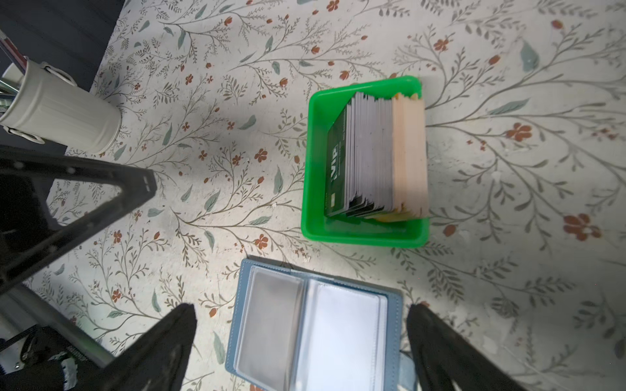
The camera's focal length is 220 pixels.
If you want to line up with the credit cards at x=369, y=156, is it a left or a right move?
right
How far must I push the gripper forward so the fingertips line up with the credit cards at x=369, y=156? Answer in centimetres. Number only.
10.2
